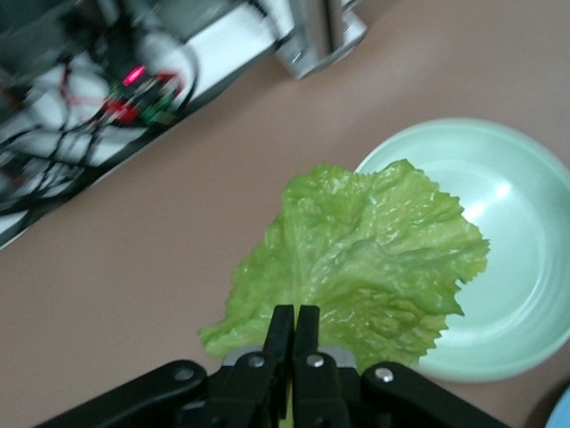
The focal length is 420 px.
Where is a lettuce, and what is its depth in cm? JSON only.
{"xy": [365, 260], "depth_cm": 17.6}
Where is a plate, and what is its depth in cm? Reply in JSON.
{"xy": [543, 247], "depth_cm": 32.1}
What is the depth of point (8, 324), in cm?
36.2
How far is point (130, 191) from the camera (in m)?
0.389
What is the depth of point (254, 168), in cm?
38.2
